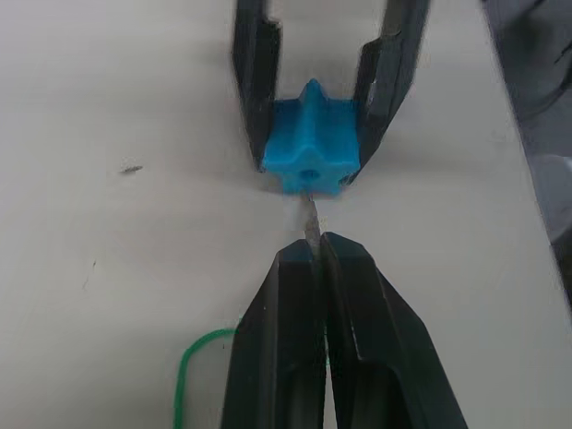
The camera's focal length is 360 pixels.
Q1. How far does the camera sit from point (366,60)? Tell me briefly.
A1. Around 119 mm.

Q2. For this image, determine the depth of the blue star block located at (311,140). Tell me briefly.
A2. It's 115 mm away.

Q3. Please report the distance between the lens and point (191,366). Tell me briefly.
A3. I'd estimate 108 mm.

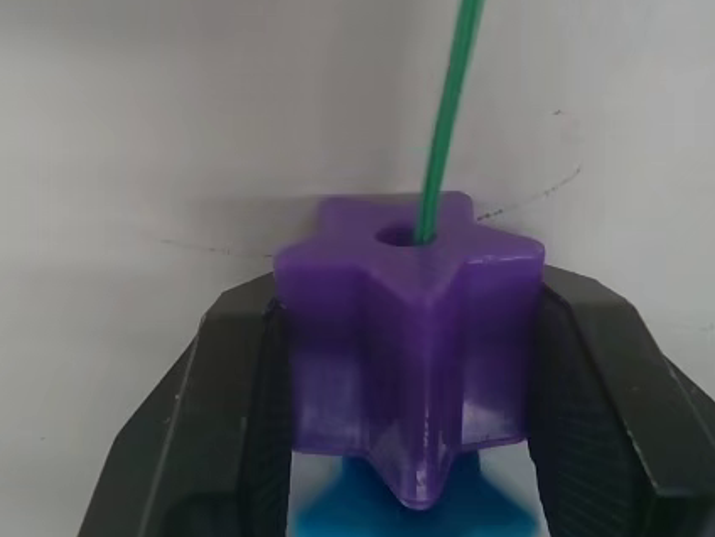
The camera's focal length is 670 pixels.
Q4. How far does the camera sit from the purple star block located at (410,331)? Tell me briefly.
A4. Around 73 mm.

Q5. For this image, determine the depth of point (59,81). Tell me briefly.
A5. It's 82 mm away.

Q6. Please report the distance between the lens and point (390,154). Tell me briefly.
A6. I'd estimate 88 mm.

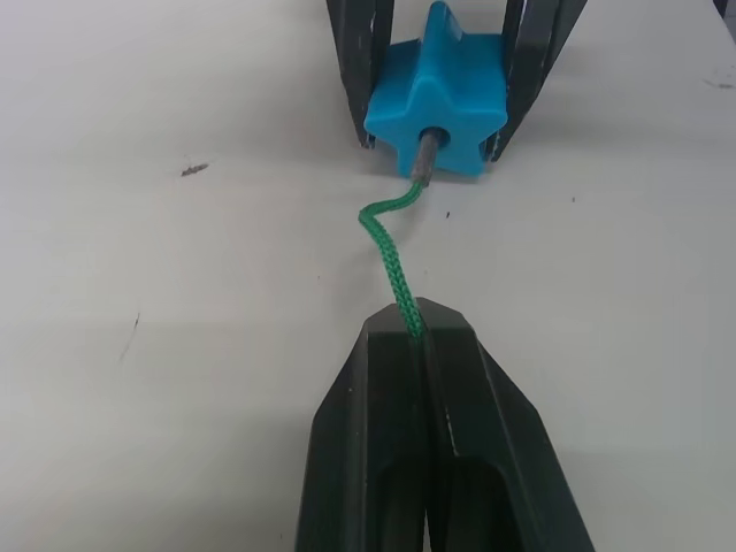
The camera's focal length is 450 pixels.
Q7. How far does the camera sit from point (334,400)? Tell me briefly.
A7. Around 69 mm.

Q8. For this image, determine the depth of point (485,74). Tell me briefly.
A8. It's 104 mm away.

Q9. Please report the distance between the lens and point (470,98). Tell me briefly.
A9. I'd estimate 101 mm.

